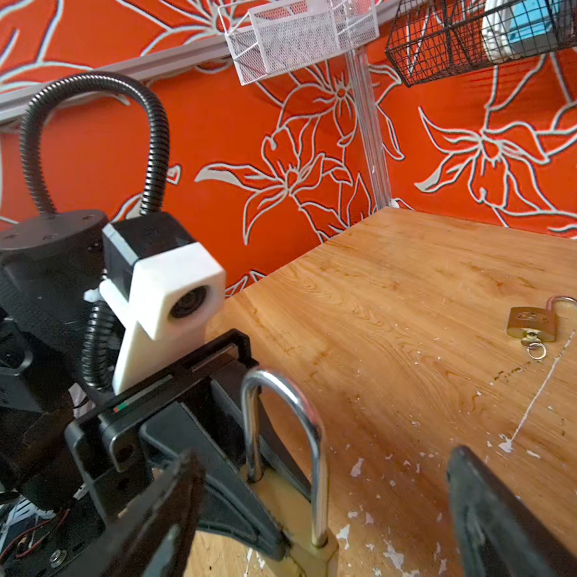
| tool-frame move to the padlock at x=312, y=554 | 0 centimetres left, then 7 centimetres down, then 1 centimetre forward |
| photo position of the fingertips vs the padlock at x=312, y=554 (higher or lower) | higher |
